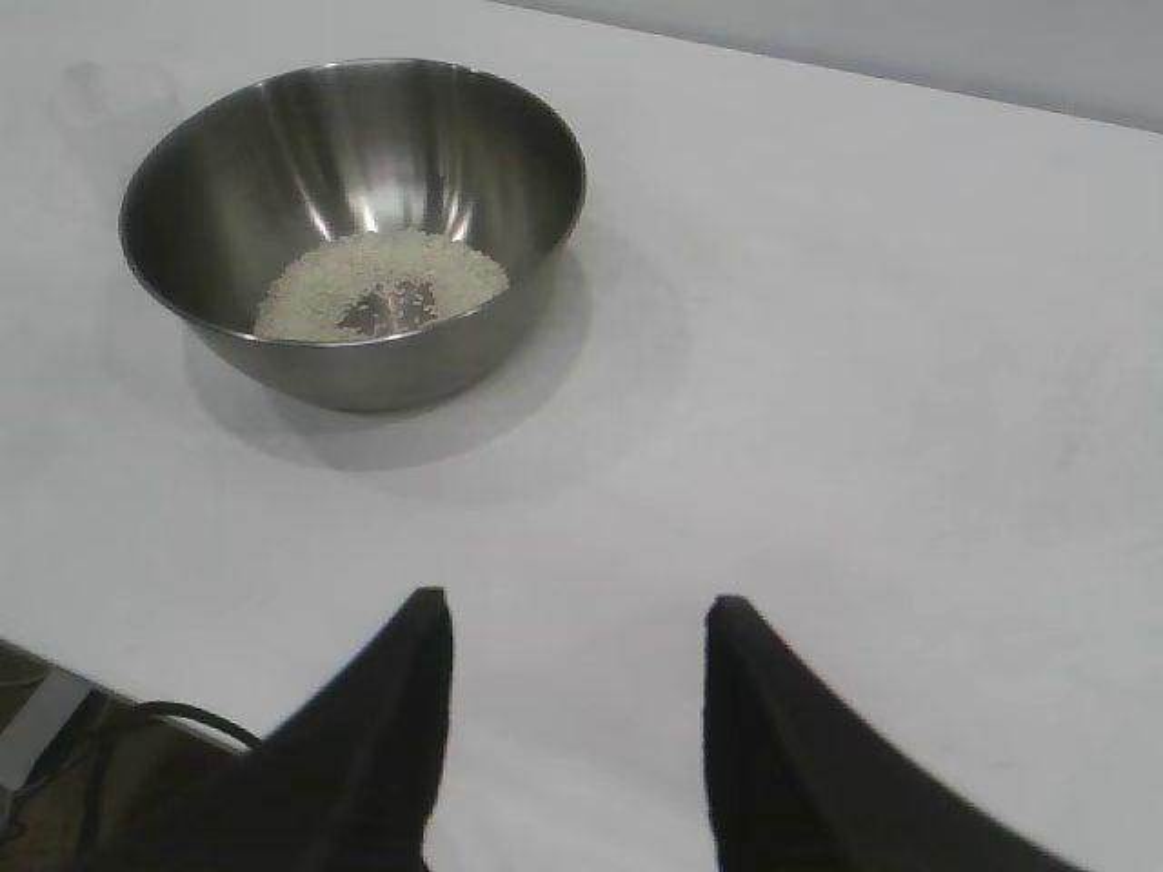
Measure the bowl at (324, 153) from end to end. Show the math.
Real span ≈ 15.1 cm
Edges: (154, 150), (549, 292)
Span in pixels = √((549 − 154)² + (292 − 150)²) = 420 px
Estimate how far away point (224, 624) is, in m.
0.28
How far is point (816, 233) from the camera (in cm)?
40.4
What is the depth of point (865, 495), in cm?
31.5
